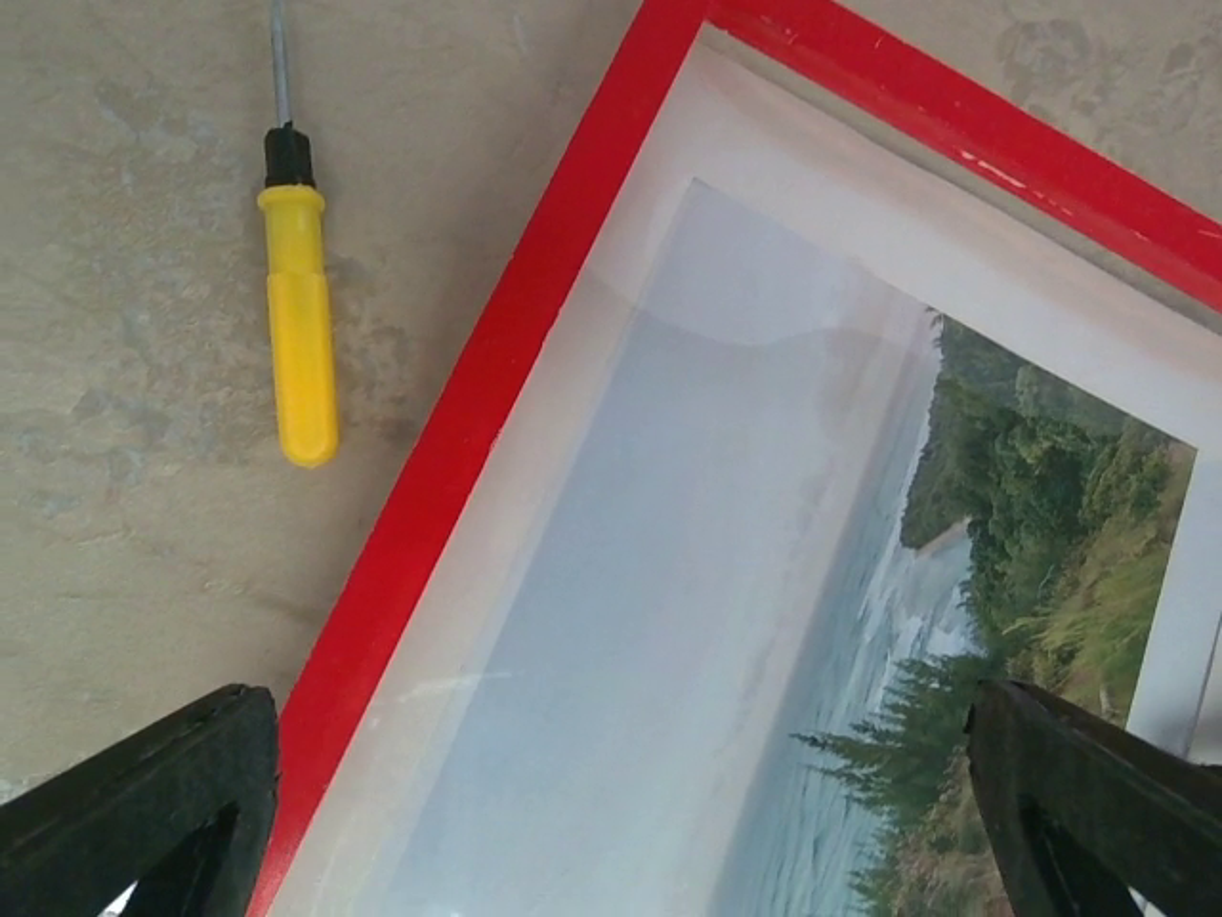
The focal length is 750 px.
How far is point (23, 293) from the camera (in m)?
0.209
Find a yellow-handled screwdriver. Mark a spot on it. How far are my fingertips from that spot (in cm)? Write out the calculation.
Where the fingertips would meet: at (623, 725), depth ≈ 9.5 cm
Yellow-handled screwdriver: at (291, 201), depth ≈ 21.6 cm
Forward = object depth − fingertip depth = 21.6 − 9.5 = 12.1 cm
Right of the fingertips ≈ -9.5 cm
Down from the fingertips ≈ -10.9 cm
Straight-line distance = √(forward² + right² + down²) = √(12.1² + (-9.5)² + (-10.9)²) = 18.9 cm
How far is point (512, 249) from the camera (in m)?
0.253
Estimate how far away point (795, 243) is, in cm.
28.7
